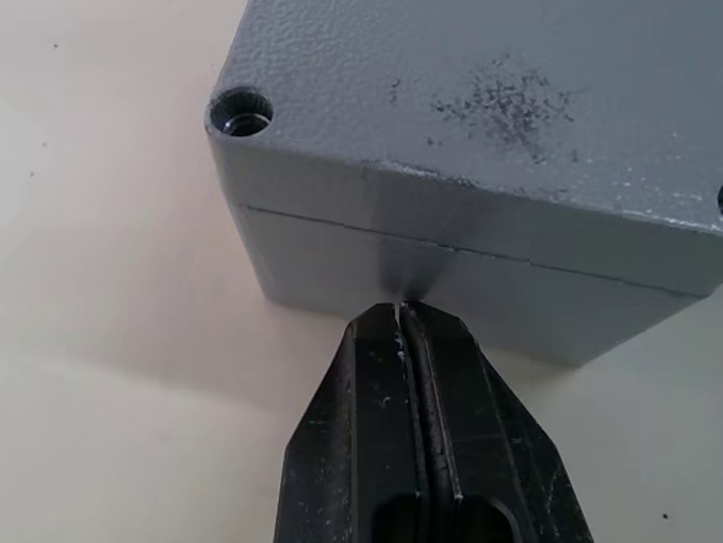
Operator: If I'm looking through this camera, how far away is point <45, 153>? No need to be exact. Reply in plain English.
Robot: Around 0.13 m.
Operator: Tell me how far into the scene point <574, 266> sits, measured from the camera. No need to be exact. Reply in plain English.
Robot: Somewhere near 0.08 m.
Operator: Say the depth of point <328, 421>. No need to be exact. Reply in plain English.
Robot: Roughly 0.07 m.
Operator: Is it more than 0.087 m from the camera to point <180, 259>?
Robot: Yes
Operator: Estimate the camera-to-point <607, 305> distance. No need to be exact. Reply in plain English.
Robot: Approximately 0.08 m.
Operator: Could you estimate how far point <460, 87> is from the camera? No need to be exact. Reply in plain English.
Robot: Close to 0.07 m.
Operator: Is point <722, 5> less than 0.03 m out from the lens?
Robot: No
